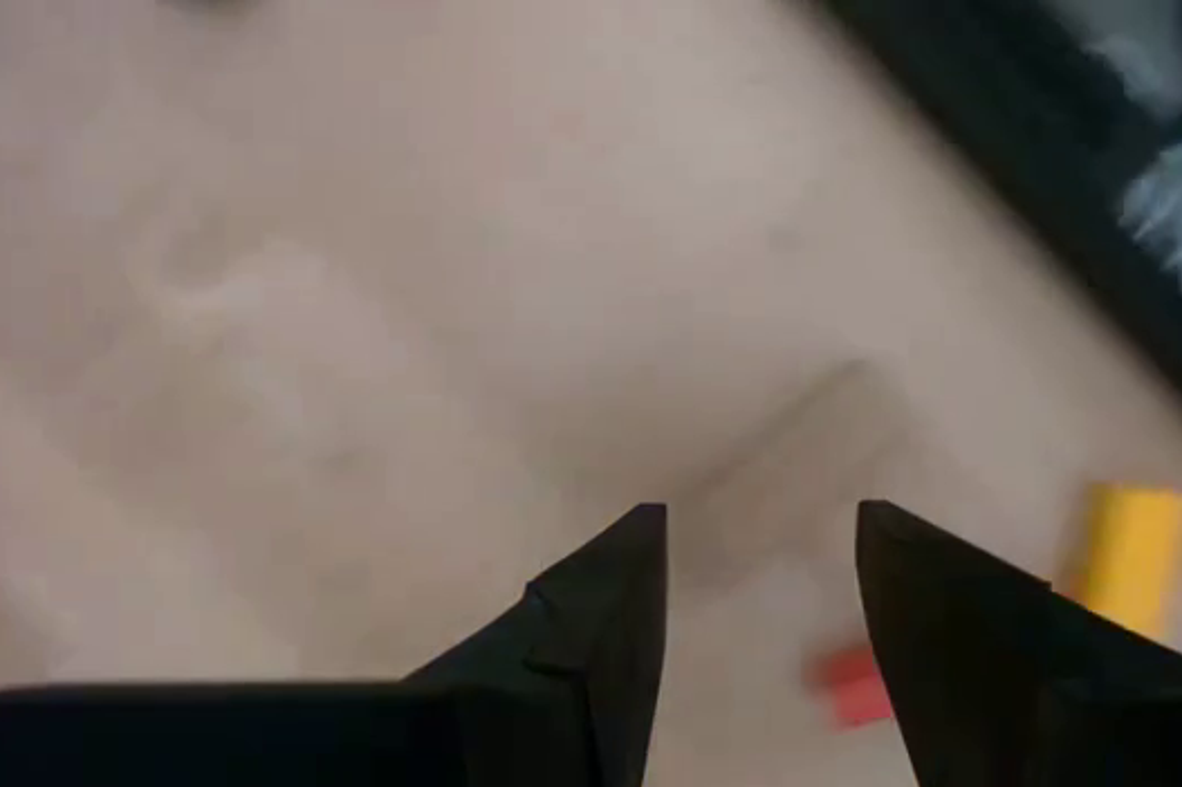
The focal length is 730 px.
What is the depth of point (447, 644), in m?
0.22
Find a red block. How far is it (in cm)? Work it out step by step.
Pixel: (851, 682)
Endpoints: (837, 651), (866, 723)
Apparent span = √((866 - 837)² + (723 - 651)²) = 78 px
Real span ≈ 2.2 cm
Depth = focal length × real span / apparent span = 730 × 2.2 / 78 = 20.6 cm
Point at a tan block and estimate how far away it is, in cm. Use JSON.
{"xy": [790, 456], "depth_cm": 22.0}
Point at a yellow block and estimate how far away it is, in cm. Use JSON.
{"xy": [1136, 557], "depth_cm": 21.6}
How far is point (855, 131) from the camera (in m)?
0.22
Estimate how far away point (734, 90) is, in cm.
21.7
